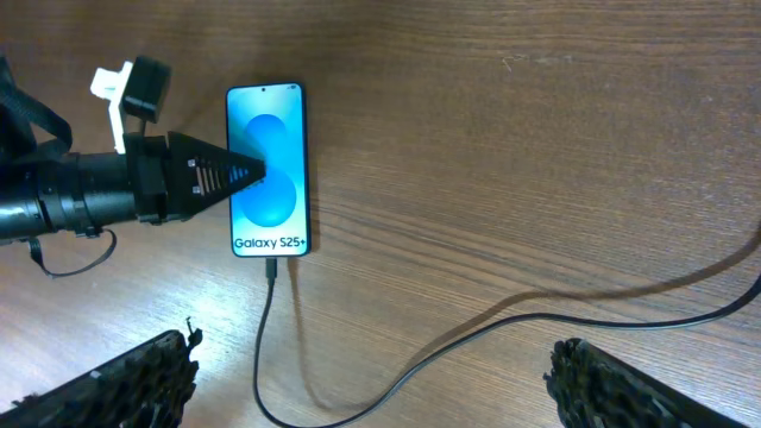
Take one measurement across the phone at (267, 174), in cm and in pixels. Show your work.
Actual size: about 16.0 cm
Edge pixels: (264, 85), (271, 256)
Apparent size = sqrt((271 - 264)^2 + (256 - 85)^2) = 171 px
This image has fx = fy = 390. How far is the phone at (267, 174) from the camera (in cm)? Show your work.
Depth = focal length * actual size / apparent size = 390 * 16.0 / 171 = 36.5 cm
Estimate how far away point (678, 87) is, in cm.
24.7
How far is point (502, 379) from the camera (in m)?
0.29
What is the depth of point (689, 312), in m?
0.25
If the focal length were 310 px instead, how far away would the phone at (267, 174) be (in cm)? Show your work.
Depth = focal length * actual size / apparent size = 310 * 16.0 / 171 = 29.0 cm
